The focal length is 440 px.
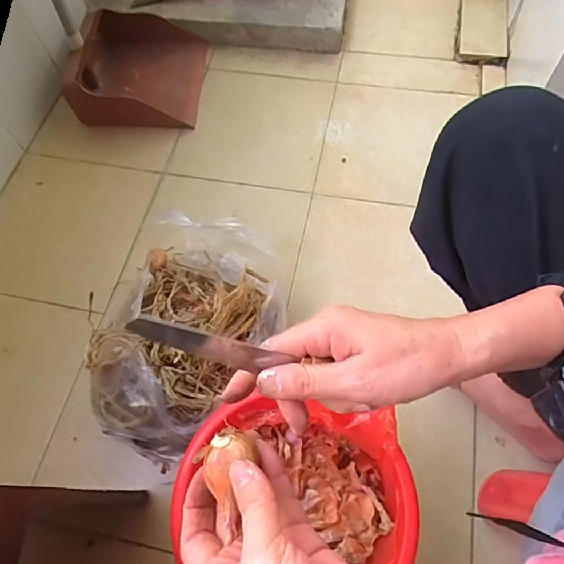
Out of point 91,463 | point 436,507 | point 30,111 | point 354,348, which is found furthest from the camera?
point 30,111

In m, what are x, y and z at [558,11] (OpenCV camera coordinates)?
(0.538, -0.527, 0.843)

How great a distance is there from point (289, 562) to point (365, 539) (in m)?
0.280

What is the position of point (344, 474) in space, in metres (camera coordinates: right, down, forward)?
(0.066, 0.203, 0.463)

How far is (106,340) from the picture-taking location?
22.70 inches

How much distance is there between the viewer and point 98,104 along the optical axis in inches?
34.21

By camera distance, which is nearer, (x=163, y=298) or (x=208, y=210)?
(x=163, y=298)

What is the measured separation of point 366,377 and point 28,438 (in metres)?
0.620

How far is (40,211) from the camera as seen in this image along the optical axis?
2.778 ft

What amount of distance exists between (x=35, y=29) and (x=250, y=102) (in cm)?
45.3

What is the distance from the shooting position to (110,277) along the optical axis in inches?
30.36

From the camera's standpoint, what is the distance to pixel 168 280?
2.183ft

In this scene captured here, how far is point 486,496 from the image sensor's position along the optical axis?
0.578 metres

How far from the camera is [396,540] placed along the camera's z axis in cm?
39.9

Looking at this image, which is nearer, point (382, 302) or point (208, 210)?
point (382, 302)

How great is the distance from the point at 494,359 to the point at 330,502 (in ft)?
0.920

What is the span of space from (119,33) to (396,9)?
642 millimetres

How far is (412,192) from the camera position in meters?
0.788

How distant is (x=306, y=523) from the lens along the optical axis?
0.253 m

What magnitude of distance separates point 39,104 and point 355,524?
973mm

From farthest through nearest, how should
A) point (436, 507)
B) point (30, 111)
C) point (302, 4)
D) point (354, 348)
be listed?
1. point (302, 4)
2. point (30, 111)
3. point (436, 507)
4. point (354, 348)

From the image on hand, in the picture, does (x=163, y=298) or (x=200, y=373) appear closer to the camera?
(x=200, y=373)

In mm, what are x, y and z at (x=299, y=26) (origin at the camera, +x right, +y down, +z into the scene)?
(38, -563, 962)
